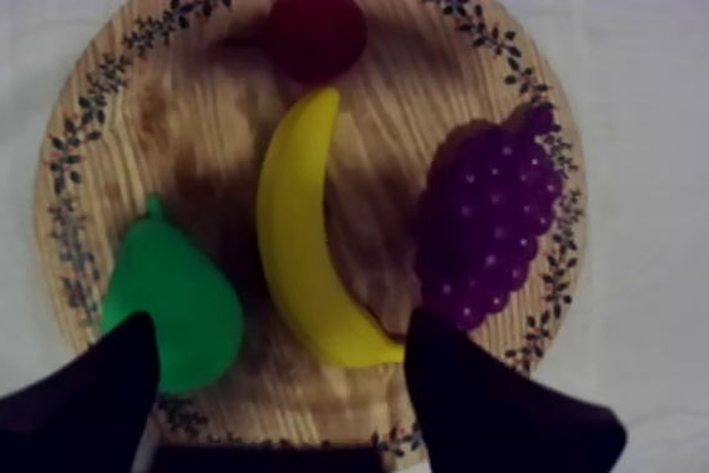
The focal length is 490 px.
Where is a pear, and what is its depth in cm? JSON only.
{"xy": [169, 302], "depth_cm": 19.5}
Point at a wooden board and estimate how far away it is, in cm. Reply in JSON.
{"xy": [104, 137], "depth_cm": 22.5}
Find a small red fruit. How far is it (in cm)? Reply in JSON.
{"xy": [316, 34], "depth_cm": 20.3}
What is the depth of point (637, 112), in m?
0.257
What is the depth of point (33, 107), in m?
0.223
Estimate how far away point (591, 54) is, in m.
0.249
